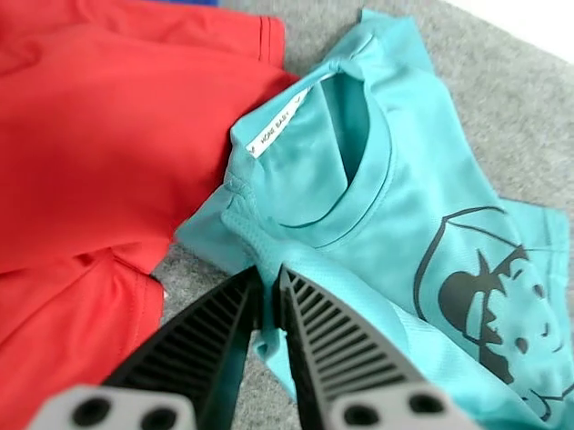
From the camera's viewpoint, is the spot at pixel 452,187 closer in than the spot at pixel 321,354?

no

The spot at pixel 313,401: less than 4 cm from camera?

no

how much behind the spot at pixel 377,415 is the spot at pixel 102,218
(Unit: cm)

14.7 cm, approximately.

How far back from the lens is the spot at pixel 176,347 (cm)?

Approximately 9.3 cm.

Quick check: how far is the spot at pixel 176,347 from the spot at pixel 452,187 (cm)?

Close to 22.4 cm.

